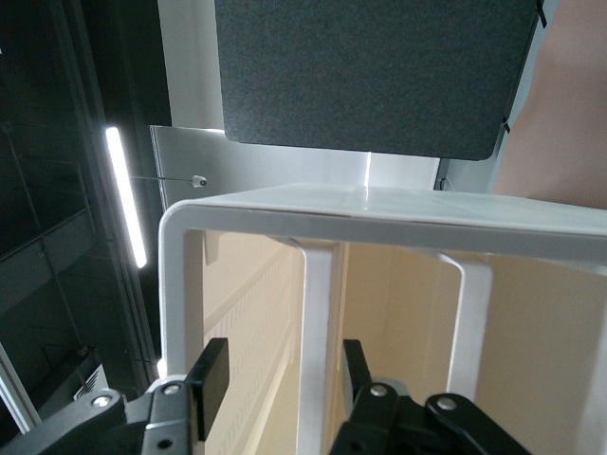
### Estimate depth: the spot at 307,260.
(A) 32.2 cm
(B) 16.1 cm
(B)

### what's the real distance the spot at 65,431 to the spot at 590,146
(A) 28.1 cm
(B) 43.0 cm
(C) 11.9 cm
(D) 18.3 cm
(B)

### Please give distance of the spot at 236,210 from the spot at 307,260.
(A) 1.8 cm
(B) 3.7 cm
(C) 16.7 cm
(D) 7.9 cm
(B)

### For the log: distance between the spot at 449,275 and the spot at 365,388?
(A) 7.8 cm
(B) 15.7 cm
(A)

### Compare the depth of the spot at 365,388 and the spot at 449,275. Which is farther?
(A) the spot at 449,275
(B) the spot at 365,388
(A)

### Depth to the spot at 583,318, please.
(A) 11.7 cm
(B) 17.8 cm
(B)

### The spot at 236,210 and the spot at 590,146: which one is nearer to the camera?
(A) the spot at 236,210
(B) the spot at 590,146
(A)

